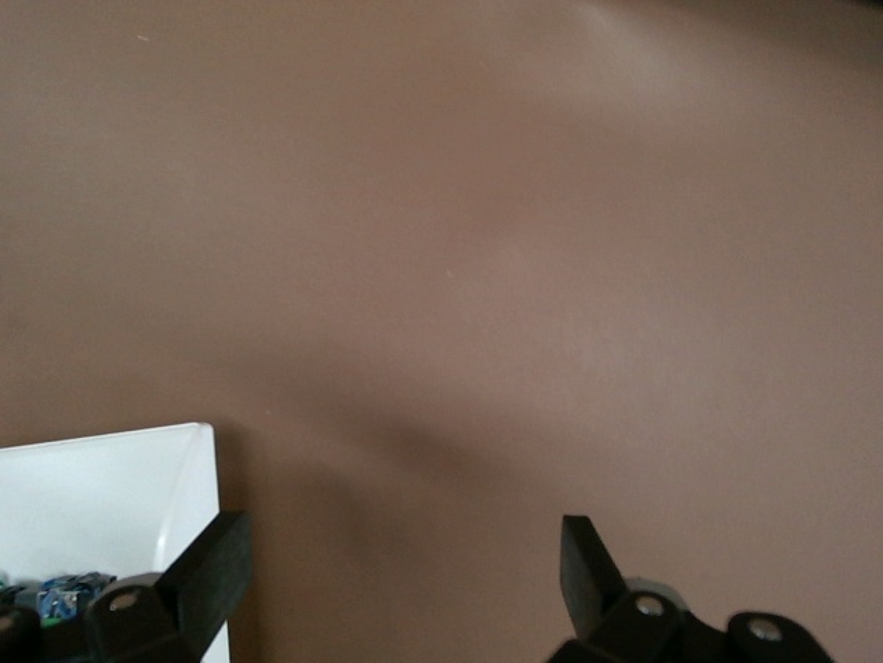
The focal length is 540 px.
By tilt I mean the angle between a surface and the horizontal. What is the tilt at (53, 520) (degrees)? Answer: 1
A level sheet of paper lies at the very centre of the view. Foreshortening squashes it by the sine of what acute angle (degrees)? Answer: 79
